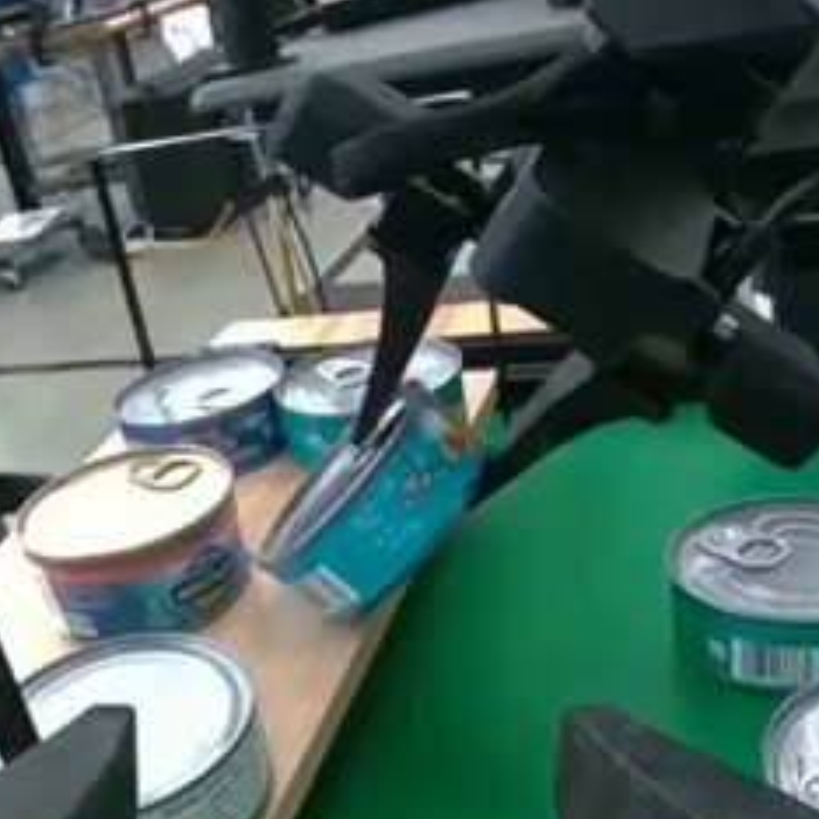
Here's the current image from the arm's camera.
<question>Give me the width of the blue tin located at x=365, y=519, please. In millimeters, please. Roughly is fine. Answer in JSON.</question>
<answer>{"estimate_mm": 46}</answer>
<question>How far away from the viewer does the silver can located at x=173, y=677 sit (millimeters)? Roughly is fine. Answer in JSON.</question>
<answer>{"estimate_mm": 346}</answer>
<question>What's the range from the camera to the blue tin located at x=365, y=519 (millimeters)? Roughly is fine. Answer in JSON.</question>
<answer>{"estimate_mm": 364}</answer>
